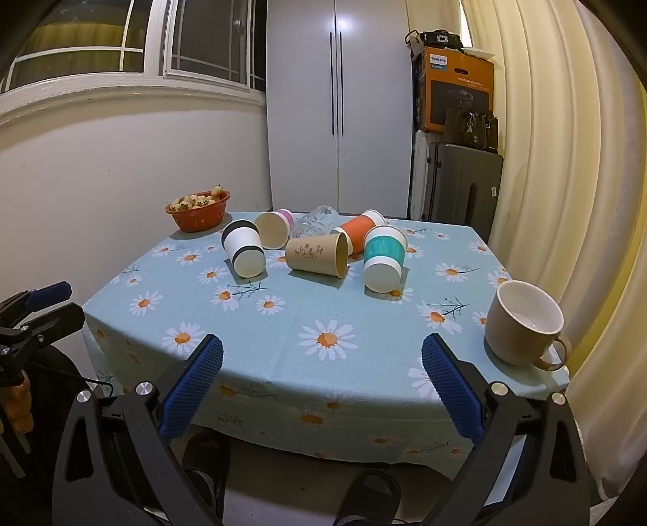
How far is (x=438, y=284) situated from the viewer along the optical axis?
1.207ft

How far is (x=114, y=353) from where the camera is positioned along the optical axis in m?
0.31

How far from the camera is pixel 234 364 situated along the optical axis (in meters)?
0.25

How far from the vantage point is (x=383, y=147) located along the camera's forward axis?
58.69 inches

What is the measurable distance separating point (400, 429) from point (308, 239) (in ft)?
0.98

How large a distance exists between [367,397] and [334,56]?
1.83 meters

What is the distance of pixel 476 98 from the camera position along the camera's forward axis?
94.7cm

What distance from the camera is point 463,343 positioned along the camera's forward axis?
10.21 inches

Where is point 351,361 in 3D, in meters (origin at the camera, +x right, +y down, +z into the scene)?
(0.033, 0.100, 0.253)

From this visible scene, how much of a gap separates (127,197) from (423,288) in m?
0.90

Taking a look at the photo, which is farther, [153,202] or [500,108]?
[500,108]

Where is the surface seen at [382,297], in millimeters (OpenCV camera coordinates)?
(89, 40, 348)

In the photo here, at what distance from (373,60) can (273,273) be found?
5.351ft

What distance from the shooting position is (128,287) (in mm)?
373

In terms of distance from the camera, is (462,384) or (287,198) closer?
(462,384)

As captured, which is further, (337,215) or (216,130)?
(216,130)

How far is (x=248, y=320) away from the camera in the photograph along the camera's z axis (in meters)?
0.31
